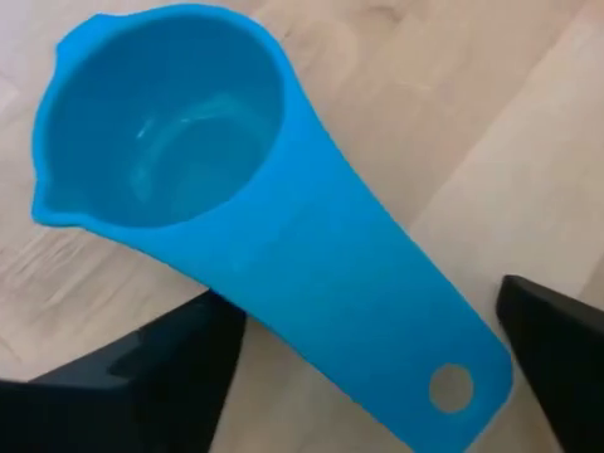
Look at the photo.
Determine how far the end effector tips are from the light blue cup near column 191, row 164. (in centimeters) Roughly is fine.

6 cm.

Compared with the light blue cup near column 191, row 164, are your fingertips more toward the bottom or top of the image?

Bottom.

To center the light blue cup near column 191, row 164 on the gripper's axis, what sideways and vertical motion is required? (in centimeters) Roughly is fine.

Left 5 cm; up 4 cm.

